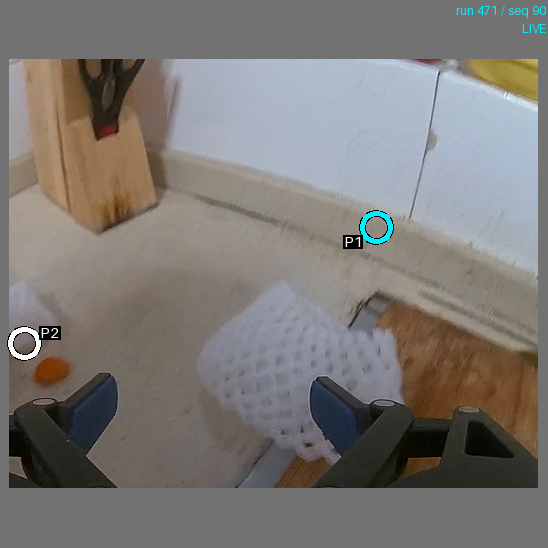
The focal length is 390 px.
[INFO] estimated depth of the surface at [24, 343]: 22.7 cm
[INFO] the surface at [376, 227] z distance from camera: 31.6 cm
